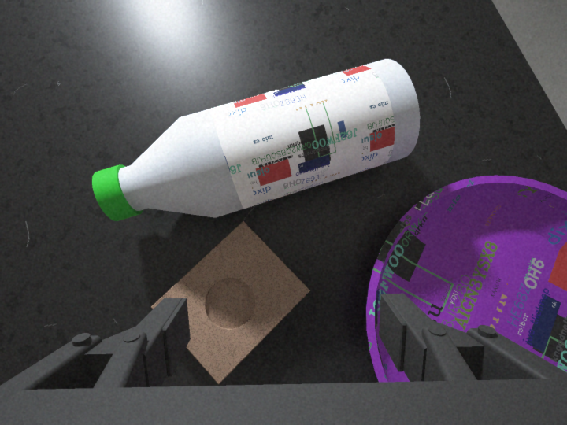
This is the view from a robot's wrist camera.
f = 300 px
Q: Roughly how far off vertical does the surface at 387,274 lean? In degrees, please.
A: 52
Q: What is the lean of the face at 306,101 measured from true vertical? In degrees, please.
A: 78
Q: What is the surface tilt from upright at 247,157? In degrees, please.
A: 65
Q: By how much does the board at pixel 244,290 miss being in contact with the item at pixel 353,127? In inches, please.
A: 0.3
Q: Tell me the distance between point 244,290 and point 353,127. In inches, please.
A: 4.5
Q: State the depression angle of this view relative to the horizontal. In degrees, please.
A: 79
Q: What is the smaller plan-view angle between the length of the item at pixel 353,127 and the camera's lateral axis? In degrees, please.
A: 18
